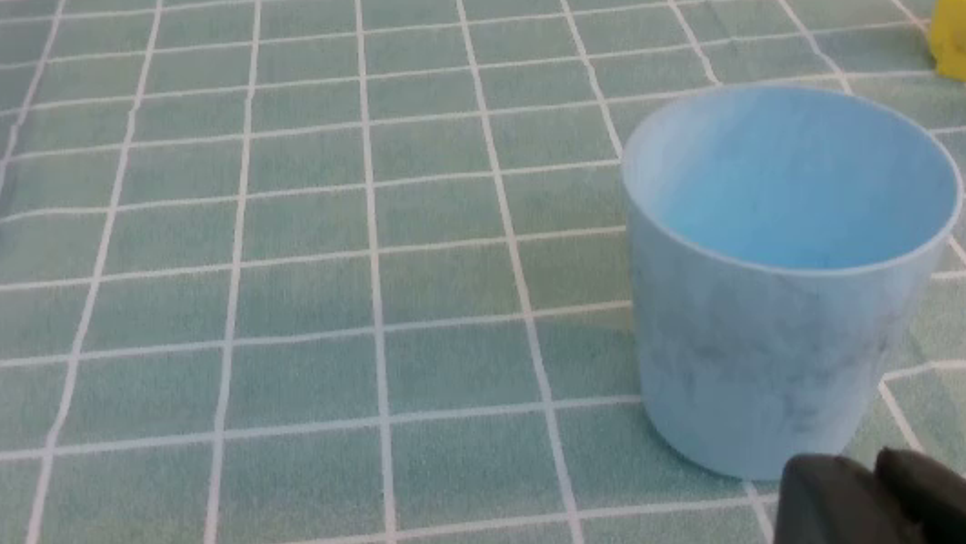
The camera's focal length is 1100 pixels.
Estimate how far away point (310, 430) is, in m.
0.339
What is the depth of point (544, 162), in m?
0.445
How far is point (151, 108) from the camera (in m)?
0.499
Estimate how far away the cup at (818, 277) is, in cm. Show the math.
Real size ≈ 7.1 cm
Edges: (633, 293), (934, 268)
Apparent size = √((934 - 633)² + (293 - 268)²) = 302 px
Depth = focal length · real size / apparent size = 1100 · 7.1 / 302 = 25.9 cm
